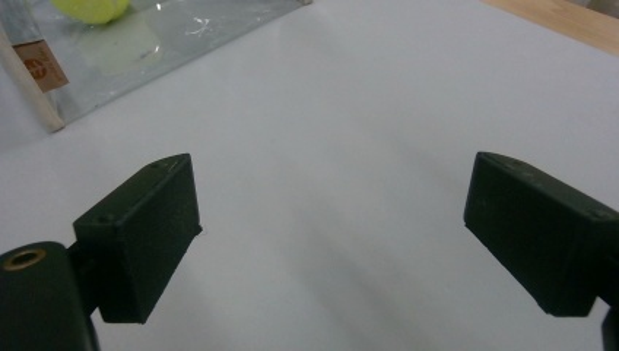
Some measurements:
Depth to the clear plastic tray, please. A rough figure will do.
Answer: Somewhere near 26 centimeters.
